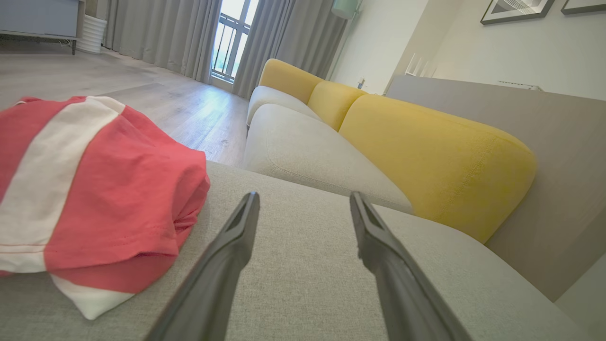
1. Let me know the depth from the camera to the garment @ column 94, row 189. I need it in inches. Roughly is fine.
7in
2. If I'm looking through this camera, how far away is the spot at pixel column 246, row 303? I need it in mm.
194mm
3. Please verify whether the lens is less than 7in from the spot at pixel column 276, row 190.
no
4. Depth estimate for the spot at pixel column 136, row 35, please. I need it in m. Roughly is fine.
2.87m
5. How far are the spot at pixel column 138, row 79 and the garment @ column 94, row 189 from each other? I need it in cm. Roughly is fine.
260cm
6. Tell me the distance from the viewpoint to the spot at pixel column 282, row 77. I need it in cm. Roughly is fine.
262cm
